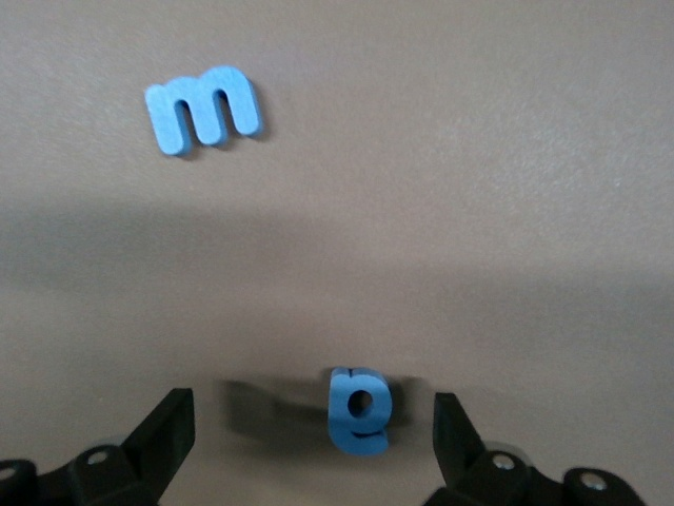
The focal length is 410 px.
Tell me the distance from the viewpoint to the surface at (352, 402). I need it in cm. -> 15.8 centimeters
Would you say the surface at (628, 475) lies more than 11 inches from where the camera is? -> no
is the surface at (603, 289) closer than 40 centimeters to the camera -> yes
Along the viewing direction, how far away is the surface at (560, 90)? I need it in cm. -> 14.2 centimeters
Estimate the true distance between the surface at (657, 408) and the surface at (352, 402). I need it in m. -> 0.118 meters
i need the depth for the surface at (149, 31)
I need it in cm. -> 14.3 centimeters
